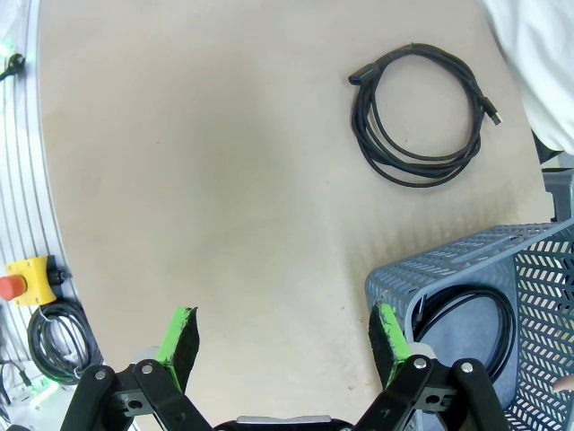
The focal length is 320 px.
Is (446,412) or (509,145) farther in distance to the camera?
(509,145)

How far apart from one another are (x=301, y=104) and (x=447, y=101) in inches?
6.84

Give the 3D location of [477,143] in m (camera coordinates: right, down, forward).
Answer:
(0.215, -0.090, 0.315)

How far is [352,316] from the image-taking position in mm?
327

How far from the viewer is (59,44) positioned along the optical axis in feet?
0.957

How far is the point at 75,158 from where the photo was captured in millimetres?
301

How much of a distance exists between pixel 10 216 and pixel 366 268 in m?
0.587

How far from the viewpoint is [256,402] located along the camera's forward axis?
1.060ft

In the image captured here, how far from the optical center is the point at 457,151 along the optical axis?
0.330 m

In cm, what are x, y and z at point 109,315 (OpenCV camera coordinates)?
(-19.3, 10.1, 30.9)

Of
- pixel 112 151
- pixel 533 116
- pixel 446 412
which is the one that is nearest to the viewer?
pixel 446 412

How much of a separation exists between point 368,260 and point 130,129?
284mm

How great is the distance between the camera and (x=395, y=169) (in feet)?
1.063

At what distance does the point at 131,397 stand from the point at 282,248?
243 mm

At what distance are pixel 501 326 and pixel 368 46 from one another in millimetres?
378

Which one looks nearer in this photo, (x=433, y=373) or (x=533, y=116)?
(x=433, y=373)

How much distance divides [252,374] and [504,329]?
316 mm

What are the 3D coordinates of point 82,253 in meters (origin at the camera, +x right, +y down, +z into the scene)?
(-0.223, 0.034, 0.305)

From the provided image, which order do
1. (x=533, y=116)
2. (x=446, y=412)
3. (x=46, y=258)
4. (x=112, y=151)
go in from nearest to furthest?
(x=446, y=412) → (x=112, y=151) → (x=533, y=116) → (x=46, y=258)

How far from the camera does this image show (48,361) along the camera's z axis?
0.411 metres

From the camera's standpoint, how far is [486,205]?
334 mm

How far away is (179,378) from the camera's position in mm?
100
